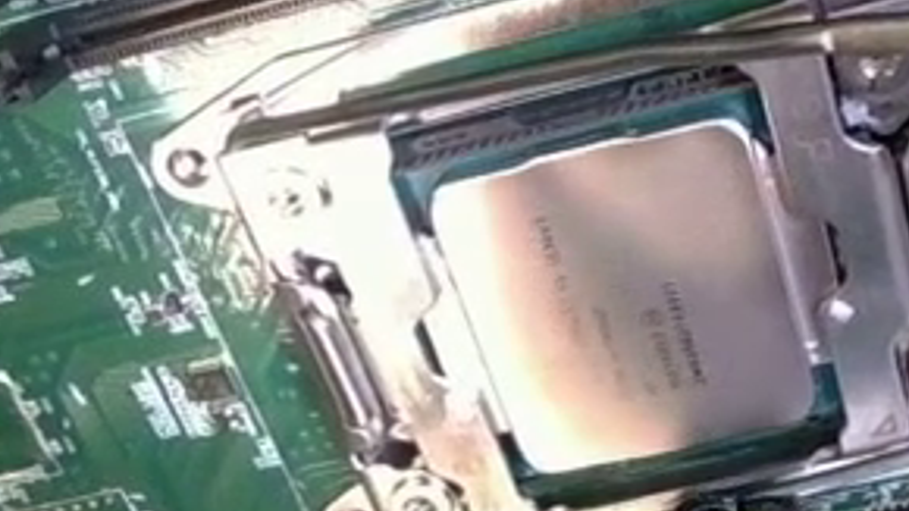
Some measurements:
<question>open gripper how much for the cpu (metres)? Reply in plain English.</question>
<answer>The estimated width of the cpu is 0.039 m.</answer>
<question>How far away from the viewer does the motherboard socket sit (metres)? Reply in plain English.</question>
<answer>The motherboard socket has a depth from the camera of 0.143 m.</answer>
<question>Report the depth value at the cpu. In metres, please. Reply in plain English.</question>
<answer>The depth at the cpu is 0.145 m.</answer>
